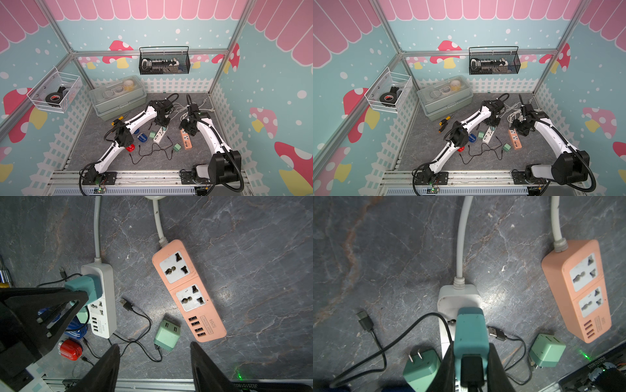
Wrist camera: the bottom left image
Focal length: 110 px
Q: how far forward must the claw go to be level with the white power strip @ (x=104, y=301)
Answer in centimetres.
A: 13.0 cm
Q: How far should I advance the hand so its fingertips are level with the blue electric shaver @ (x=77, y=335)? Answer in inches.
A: 5.9 in
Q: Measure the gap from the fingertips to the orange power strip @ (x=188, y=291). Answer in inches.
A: 3.9 in
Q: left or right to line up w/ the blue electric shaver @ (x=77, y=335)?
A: left
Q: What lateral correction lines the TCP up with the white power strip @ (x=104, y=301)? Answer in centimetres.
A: 10.3 cm left
